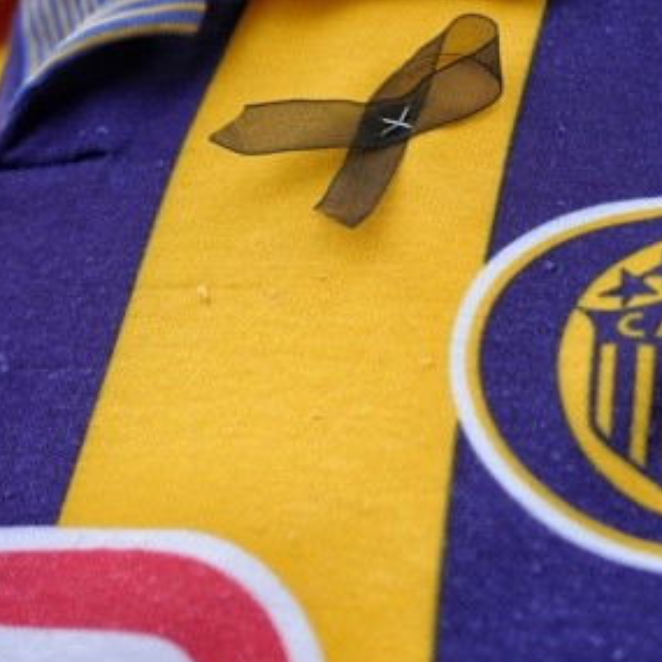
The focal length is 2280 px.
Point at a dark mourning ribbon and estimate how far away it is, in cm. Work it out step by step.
Pixel: (382, 117)
Edge pixels: (242, 154), (498, 59)
Size in pixels = √((498 − 242)² + (154 − 59)²) = 273 px
Real size ≈ 5.8 cm
Distance = focal length × real size ÷ size in pixels = 2280 × 5.8 ÷ 273 = 48.4 cm
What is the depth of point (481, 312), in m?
0.459
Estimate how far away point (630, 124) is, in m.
0.479
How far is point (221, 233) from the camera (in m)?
0.485
